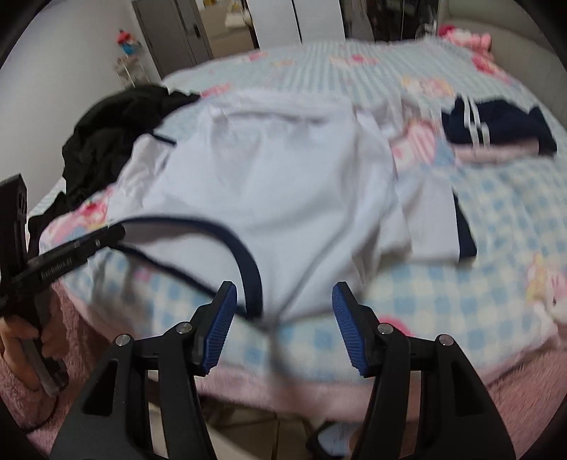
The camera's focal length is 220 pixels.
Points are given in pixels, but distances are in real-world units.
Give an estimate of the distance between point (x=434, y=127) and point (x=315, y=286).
approx. 325 millimeters

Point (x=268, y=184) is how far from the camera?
approx. 223 millimeters

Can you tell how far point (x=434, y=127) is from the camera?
approx. 261 millimeters

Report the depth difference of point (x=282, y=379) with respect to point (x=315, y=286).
approx. -31 millimeters

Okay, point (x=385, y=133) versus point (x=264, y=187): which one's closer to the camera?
point (x=264, y=187)

